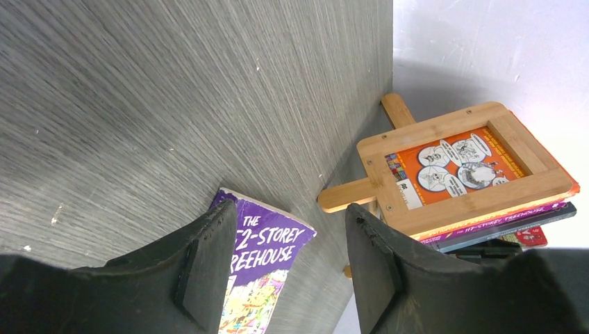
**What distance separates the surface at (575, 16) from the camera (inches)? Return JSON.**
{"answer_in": 11.8}

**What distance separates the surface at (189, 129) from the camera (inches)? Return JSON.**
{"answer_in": 7.1}

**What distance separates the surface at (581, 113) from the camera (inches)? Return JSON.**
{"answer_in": 14.8}

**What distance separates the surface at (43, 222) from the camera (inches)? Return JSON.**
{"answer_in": 5.3}

